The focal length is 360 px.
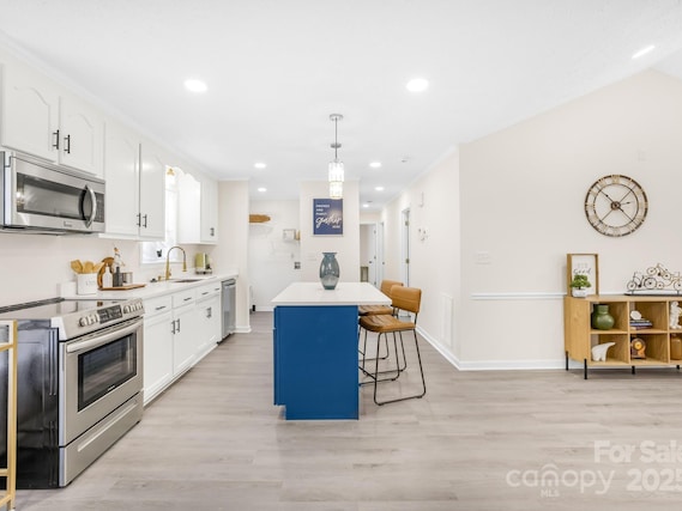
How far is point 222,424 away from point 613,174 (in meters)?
4.47

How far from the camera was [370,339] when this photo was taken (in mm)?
5228

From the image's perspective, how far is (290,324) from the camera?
267cm

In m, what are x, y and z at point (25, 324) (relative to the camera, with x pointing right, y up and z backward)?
(-1.61, -0.35, -1.82)

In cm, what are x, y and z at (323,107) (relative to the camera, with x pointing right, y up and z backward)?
(-15, 124, -302)

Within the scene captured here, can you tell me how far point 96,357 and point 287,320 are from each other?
119cm

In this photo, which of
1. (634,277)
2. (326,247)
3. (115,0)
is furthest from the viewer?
(326,247)

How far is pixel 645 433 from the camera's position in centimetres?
251

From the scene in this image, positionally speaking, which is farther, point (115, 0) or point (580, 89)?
point (580, 89)

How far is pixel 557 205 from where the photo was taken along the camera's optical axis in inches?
153

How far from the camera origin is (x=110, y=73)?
94.4 inches

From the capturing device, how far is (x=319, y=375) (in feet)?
8.82

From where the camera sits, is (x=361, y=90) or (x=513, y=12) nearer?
(x=513, y=12)

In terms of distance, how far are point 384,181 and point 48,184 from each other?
15.6ft

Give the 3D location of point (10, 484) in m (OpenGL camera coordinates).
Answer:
(-1.55, -1.08, -1.68)

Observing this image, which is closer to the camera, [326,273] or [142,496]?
[142,496]

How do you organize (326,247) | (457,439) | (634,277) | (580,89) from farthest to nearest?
1. (326,247)
2. (634,277)
3. (580,89)
4. (457,439)

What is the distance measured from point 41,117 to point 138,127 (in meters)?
1.22

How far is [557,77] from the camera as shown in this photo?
8.91 feet

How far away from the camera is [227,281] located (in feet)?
16.8

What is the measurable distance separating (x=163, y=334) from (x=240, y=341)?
1971 mm

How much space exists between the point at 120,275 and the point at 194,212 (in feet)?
6.14

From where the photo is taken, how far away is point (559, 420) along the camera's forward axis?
2.69 metres
